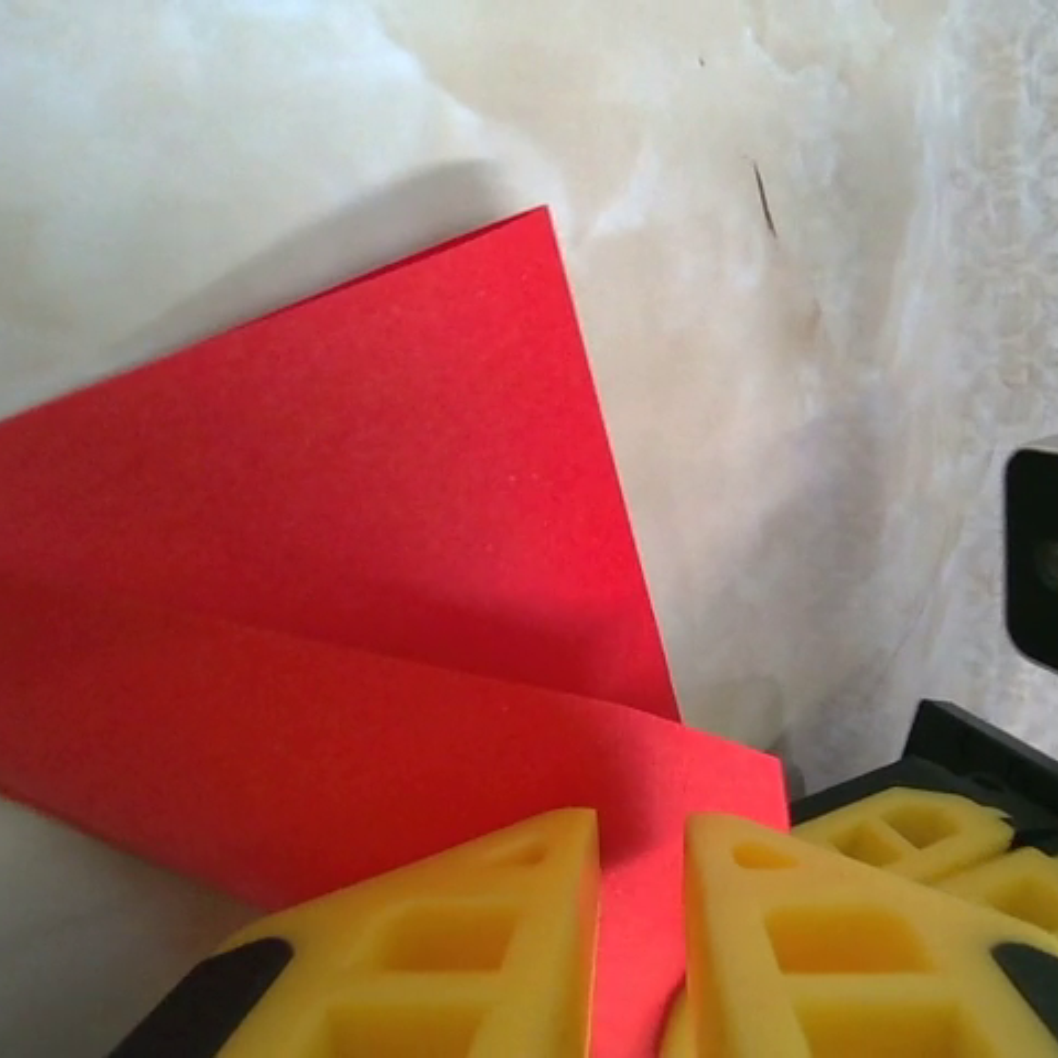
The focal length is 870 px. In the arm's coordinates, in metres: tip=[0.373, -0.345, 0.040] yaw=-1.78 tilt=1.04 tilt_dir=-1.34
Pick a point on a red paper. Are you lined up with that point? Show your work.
Red paper: at (373, 468)
Spot straight below the gripper: (598, 839)
Offset right in the picture ≈ -0.023 m
Offset up in the picture ≈ 0.041 m
Picture right, in the arm's axes = (cos(yaw), sin(yaw)) = (cos(-1.78), sin(-1.78)) = (-0.208, -0.978)
Picture up, in the arm's axes = (-sin(yaw), cos(yaw)) = (0.978, -0.208)
Move = offset right × picture right + offset up × picture up = -0.023 × (-0.208, -0.978) + 0.041 × (0.978, -0.208) = (0.045, 0.014) m
New position = tip + move = (0.373, -0.345) + (0.045, 0.014) = (0.418, -0.331) m
Length of the move = √(0.045² + 0.014²) = 0.047 m
Lined up (within 0.02 m)? 0.047 ≥ 0.02, so no
